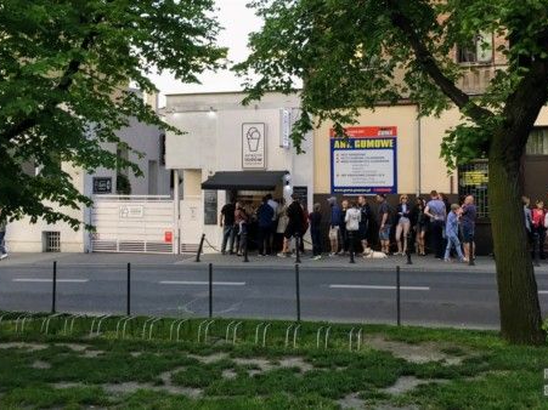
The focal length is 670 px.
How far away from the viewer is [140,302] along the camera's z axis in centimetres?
1335

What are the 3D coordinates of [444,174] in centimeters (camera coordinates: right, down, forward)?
(583, -106, 2305)

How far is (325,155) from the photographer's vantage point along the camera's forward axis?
2388cm

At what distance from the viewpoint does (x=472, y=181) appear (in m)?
22.6

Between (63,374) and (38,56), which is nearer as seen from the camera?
(63,374)

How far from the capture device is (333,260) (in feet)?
69.4

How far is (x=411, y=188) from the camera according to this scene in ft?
75.8

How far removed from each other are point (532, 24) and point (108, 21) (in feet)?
20.5

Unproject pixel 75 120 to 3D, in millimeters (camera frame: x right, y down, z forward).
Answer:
(-3076, -1311, 10389)

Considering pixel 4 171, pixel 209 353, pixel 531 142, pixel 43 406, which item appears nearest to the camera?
pixel 43 406

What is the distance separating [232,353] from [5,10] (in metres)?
5.56

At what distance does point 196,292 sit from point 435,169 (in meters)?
11.5

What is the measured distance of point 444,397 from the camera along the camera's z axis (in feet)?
20.0

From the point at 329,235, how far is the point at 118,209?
8115 millimetres

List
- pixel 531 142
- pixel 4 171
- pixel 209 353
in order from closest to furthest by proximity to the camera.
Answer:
pixel 209 353
pixel 4 171
pixel 531 142

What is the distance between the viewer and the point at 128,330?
9.45 meters

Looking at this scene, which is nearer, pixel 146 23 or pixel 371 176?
pixel 146 23

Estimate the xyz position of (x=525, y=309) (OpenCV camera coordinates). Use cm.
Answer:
(313, 131, 836)

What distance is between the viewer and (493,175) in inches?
340

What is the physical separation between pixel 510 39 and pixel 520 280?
2970 millimetres

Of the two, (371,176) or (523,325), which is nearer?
(523,325)

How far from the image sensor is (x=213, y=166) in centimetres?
2476

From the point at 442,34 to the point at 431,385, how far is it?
599 cm
